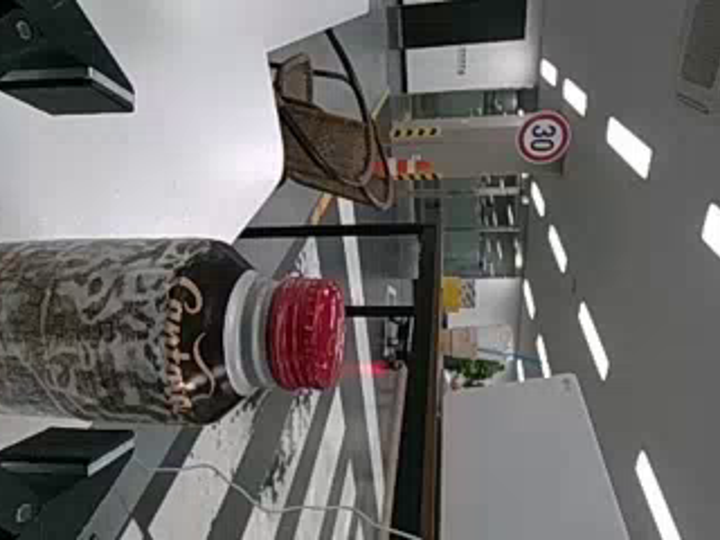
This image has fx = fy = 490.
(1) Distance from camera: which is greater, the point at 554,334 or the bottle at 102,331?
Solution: The point at 554,334
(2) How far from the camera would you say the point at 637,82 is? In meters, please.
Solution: 4.539 meters
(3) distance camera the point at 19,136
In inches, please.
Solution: 8.1 inches
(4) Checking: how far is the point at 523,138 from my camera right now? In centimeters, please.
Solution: 428.6 centimeters
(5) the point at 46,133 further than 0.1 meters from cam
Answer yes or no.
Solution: Yes
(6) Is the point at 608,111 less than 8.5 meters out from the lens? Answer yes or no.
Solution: Yes
